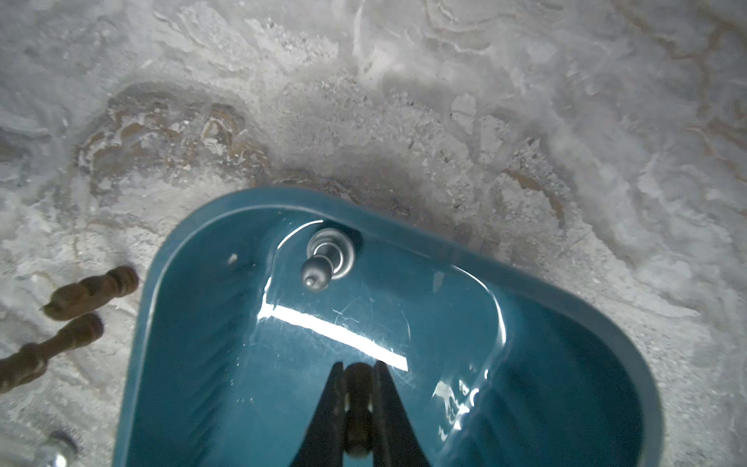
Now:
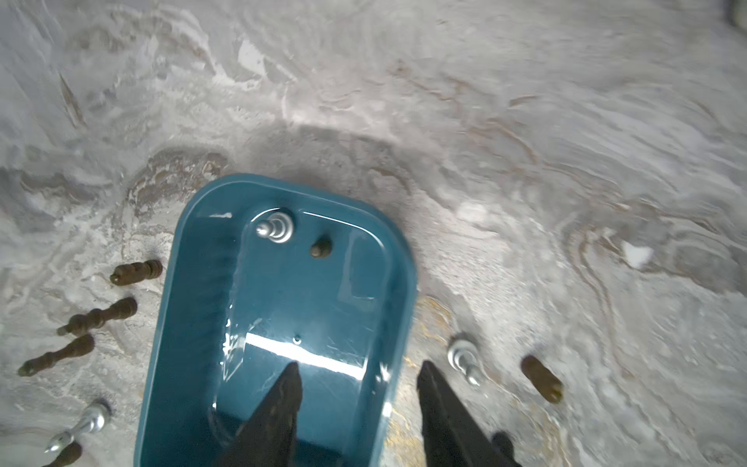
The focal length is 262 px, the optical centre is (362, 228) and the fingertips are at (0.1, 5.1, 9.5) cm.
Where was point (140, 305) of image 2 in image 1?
[107, 327]
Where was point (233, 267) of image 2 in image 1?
[252, 303]
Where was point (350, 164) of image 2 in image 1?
[467, 159]
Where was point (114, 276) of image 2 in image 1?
[52, 307]
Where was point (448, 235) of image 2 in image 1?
[611, 303]
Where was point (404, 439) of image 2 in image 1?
out of view
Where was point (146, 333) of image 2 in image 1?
[118, 364]
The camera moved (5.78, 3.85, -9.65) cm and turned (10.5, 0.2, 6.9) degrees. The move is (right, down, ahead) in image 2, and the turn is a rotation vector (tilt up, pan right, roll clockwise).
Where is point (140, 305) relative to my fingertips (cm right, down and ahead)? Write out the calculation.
Same point in image 1: (107, 327)
Lens distortion: small
Corrected for the turn = (107, 327) rotated by (-10.5, -0.2, -6.9) degrees = (96, 422)
Disparity in y = 422 - 305 = 117 px
Pixels from centre = 422 - 228 = 194 px
Depth = (focal length * move down - pixels from centre * move ahead) / disparity = (262 * 3.85 - 194 * (-9.65)) / 117 = (1008.7 - (-1872.1)) / 117 = 2880.8 / 117 = 24.6 cm
Right of the camera: about -20.9 cm
Down from the camera: about 6.8 cm
Offset = (right, down, depth) - fingertips = (-20.9, 6.8, 24.6) - (0.1, 5.1, 9.5) = (-21.0, 1.7, 15.1) cm
Between the fingers? no
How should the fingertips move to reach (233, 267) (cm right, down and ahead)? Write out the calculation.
Same point in image 1: (252, 303)
Lens distortion: small
Corrected for the turn = (252, 303) rotated by (-10.5, -0.2, -6.9) degrees = (256, 373)
Disparity in y = 373 - 267 = 106 px
Pixels from centre = 373 - 228 = 145 px
Depth = (focal length * move down - pixels from centre * move ahead) / disparity = (262 * 3.85 - 145 * (-9.65)) / 106 = (1008.7 - (-1399.25)) / 106 = 2407.95 / 106 = 22.7 cm
Right of the camera: about -11.1 cm
Down from the camera: about 3.2 cm
Offset = (right, down, depth) - fingertips = (-11.1, 3.2, 22.7) - (0.1, 5.1, 9.5) = (-11.2, -1.9, 13.2) cm
Between the fingers? no
